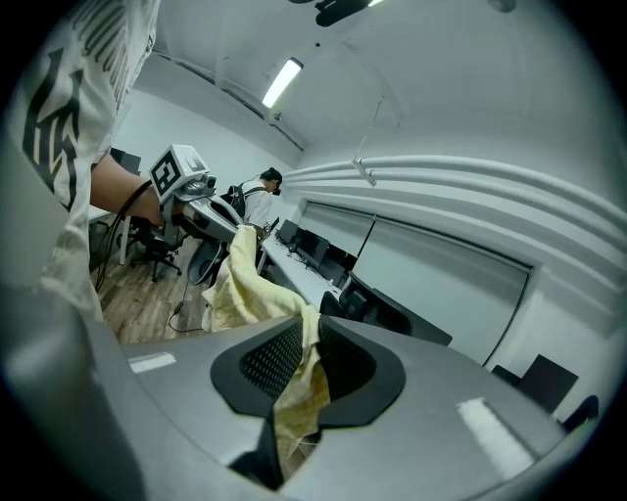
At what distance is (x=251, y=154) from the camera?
9.609 ft

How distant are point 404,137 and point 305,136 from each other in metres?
2.560

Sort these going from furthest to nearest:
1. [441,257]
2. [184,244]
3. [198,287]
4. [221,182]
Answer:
[221,182]
[184,244]
[198,287]
[441,257]

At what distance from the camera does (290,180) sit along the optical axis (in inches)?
117.86

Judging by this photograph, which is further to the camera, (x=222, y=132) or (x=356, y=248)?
(x=222, y=132)

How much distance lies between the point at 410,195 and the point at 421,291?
95.1 cm

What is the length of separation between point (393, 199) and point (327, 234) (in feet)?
3.966

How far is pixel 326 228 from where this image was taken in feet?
8.295

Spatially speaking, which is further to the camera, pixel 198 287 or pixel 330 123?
pixel 330 123

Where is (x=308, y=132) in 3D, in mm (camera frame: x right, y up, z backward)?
(-147, 2650, -2956)

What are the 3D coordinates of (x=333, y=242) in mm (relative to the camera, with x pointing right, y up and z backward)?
(303, 59, -2317)

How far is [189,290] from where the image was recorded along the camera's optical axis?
56.22 inches

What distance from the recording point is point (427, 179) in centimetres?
93.0

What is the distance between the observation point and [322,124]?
2.490 metres

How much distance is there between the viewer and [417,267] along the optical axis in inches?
51.53

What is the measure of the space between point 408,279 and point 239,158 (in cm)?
378.6

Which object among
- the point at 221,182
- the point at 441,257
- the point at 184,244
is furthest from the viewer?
the point at 221,182

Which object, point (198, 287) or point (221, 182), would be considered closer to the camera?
point (198, 287)

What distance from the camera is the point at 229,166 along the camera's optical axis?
2.745 metres

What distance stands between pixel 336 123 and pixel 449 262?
9.368 ft

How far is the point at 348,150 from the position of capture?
2224 millimetres

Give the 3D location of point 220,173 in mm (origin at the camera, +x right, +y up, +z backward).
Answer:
(-2001, 1550, -2676)

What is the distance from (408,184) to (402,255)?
30.21 inches
